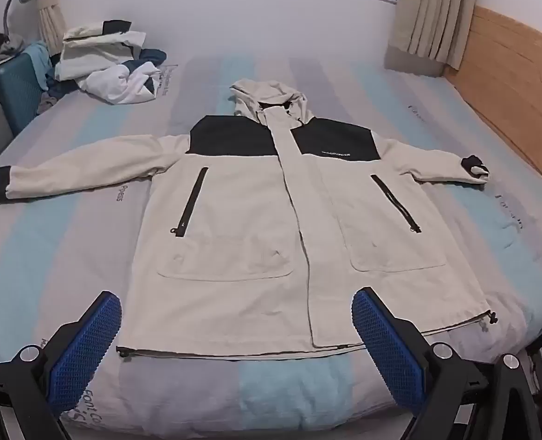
> Find the depth of point (293, 81). Answer in m. Round it.
1.02
> distance from camera to point (144, 77) (m)? Round it.
0.83
> Does the gap between the lens and point (10, 241) exceed 0.2 metres?
yes
> Not the pixel distance, the real one: how far is point (293, 81) from point (358, 352) (m)? Round it.
0.99
> What depth does the camera see point (191, 311) at (m)? Round it.
0.34
> Of point (411, 241) and point (358, 352), which one is farther from the camera?
point (411, 241)
> Tell me how far into the scene point (415, 101) sits, measured from the camera. Answer in m. Round it.
1.07
> Next, the distance between point (411, 241) and point (10, 241). Answer in m. Round it.
0.75
